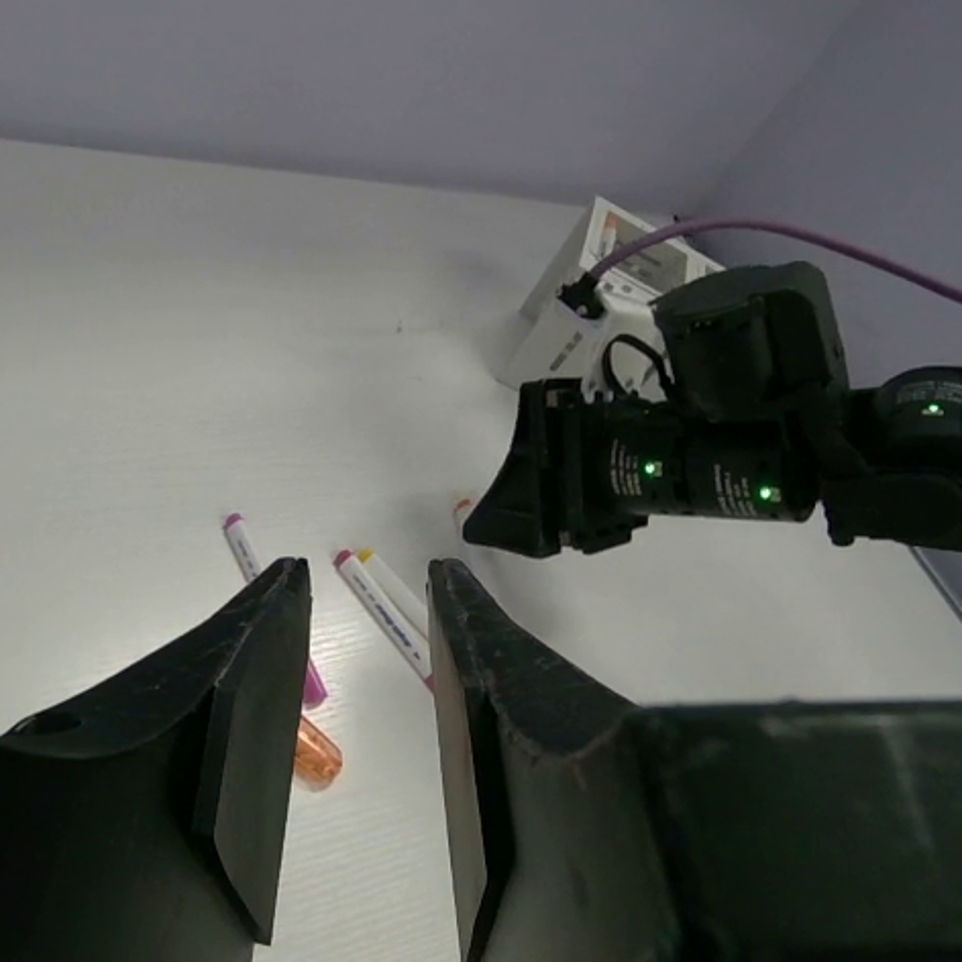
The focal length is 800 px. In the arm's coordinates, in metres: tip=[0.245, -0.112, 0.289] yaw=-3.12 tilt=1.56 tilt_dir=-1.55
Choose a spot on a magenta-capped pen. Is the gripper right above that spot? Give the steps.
Magenta-capped pen: pixel (235, 524)
Where the gripper would land: (155, 883)
Error right in the picture ~ 0.011 m
Error up in the picture ~ 0.196 m
Picture right, in the arm's axes = (cos(yaw), sin(yaw)) = (cos(-3.12), sin(-3.12)) = (-1.000, -0.022)
Picture up, in the arm's axes = (-sin(yaw), cos(yaw)) = (0.022, -1.000)
Move = error right * picture right + error up * picture up = 0.011 * (-1.000, -0.022) + 0.196 * (0.022, -1.000) = (-0.007, -0.196) m
Goal = tip + move = (0.245, -0.112) + (-0.007, -0.196) = (0.238, -0.308) m
Distance to move = sqrt((-0.007)**2 + (-0.196)**2) = 0.196 m
Lined up (within 0.02 m)? 0.196 >= 0.02, so no
